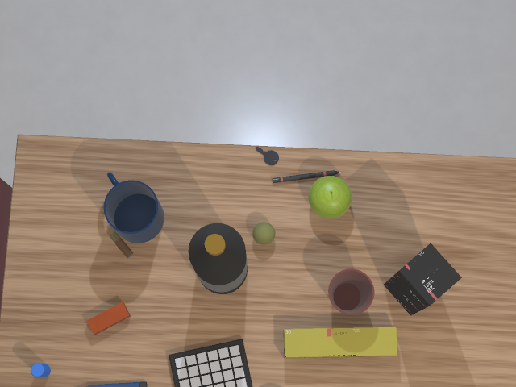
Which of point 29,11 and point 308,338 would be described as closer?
point 308,338

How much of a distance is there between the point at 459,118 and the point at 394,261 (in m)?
1.02

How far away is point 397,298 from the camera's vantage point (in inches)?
70.02

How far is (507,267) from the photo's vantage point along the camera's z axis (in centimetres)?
180.1

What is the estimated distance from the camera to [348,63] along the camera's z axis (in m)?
2.76

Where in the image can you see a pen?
(305,176)

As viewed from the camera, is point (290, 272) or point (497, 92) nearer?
point (290, 272)

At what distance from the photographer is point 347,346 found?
5.695ft

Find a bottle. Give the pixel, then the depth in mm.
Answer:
[218,258], 1522 mm

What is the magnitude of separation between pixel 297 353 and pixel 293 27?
1270 mm

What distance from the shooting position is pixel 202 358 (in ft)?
5.76

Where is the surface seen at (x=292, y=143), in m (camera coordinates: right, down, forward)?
(0.091, -0.133, 2.717)

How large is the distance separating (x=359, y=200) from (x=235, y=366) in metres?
0.36

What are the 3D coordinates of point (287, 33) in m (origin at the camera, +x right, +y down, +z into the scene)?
(0.080, -0.433, 2.775)

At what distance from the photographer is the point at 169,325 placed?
5.850ft

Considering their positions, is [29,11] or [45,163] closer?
[45,163]

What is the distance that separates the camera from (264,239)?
1776 mm

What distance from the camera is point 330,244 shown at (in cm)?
180.9

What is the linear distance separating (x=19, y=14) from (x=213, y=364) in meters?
1.41
